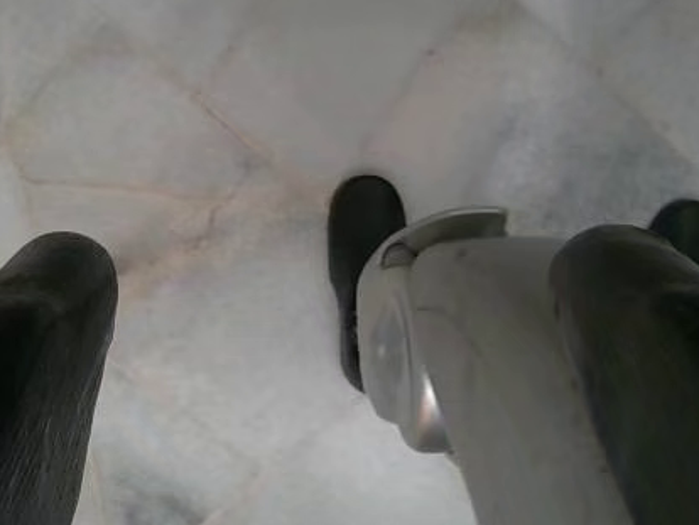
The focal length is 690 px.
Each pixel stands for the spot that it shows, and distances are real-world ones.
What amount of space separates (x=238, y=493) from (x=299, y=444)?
0.238ft

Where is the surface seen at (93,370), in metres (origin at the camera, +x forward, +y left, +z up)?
(0.088, 0.034, -0.014)

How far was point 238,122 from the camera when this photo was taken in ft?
1.902

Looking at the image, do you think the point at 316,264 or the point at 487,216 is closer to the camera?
the point at 487,216

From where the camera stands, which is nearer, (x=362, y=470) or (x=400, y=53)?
(x=400, y=53)

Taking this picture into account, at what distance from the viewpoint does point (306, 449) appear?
24.75 inches

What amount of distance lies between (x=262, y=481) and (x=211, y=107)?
0.339m

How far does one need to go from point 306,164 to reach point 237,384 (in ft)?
0.672

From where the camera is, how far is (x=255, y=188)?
58.9 cm

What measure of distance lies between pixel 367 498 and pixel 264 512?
9.5cm

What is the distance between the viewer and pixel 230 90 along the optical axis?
0.575 meters

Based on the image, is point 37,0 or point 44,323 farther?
point 37,0

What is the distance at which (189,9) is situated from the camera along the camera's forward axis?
0.562 metres

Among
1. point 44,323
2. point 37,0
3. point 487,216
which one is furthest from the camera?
point 37,0

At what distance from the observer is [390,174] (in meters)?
0.598

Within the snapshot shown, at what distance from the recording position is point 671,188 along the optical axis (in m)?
0.623

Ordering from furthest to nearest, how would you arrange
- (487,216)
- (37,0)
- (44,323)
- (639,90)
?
(639,90)
(37,0)
(487,216)
(44,323)

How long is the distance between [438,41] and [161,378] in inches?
15.02

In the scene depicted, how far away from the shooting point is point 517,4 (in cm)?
58.6

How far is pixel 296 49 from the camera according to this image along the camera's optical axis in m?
0.574

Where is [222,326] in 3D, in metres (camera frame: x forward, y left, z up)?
(0.605, 0.114, -0.057)

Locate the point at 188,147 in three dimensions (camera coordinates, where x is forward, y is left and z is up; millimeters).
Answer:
(580, 140, 99)

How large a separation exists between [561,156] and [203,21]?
32.9 centimetres
